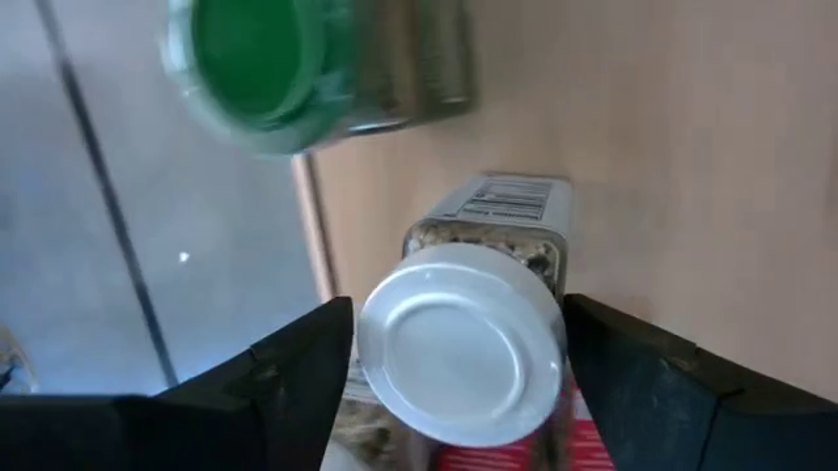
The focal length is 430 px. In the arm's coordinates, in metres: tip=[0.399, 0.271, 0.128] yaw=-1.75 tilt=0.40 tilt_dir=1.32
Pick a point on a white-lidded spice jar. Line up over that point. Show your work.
White-lidded spice jar: at (457, 347)
Spot straight below the gripper: (461, 312)
Error right in the image: about 0.007 m
Error up in the image: about 0.006 m (measured in the arm's xy plane; from this camera angle, the point appears below the landing spot)
Image right, in the arm's axes = (cos(yaw), sin(yaw)) = (cos(-1.75), sin(-1.75)) = (-0.178, -0.984)
Image up, in the arm's axes = (-sin(yaw), cos(yaw)) = (0.984, -0.178)
Move = error right * image right + error up * image up = 0.007 * (-0.178, -0.984) + 0.006 * (0.984, -0.178) = (0.005, -0.008) m
New position = tip + move = (0.399, 0.271) + (0.005, -0.008) = (0.404, 0.263) m
Length of the move = sqrt(0.005^2 + (-0.008)^2) = 0.009 m
Lined up already (within 0.02 m)? 0.009 < 0.02, so yes
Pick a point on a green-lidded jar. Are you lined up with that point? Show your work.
Green-lidded jar: at (262, 59)
Spot straight below the gripper: (461, 312)
Error right in the image: about -0.030 m
Error up in the image: about 0.060 m
Image right, in the arm's axes = (cos(yaw), sin(yaw)) = (cos(-1.75), sin(-1.75)) = (-0.178, -0.984)
Image up, in the arm's axes = (-sin(yaw), cos(yaw)) = (0.984, -0.178)
Move = error right * image right + error up * image up = -0.030 * (-0.178, -0.984) + 0.060 * (0.984, -0.178) = (0.064, 0.019) m
New position = tip + move = (0.399, 0.271) + (0.064, 0.019) = (0.463, 0.290) m
Length of the move = sqrt(0.064^2 + 0.019^2) = 0.067 m
Lined up (within 0.02 m)? 0.067 >= 0.02, so no
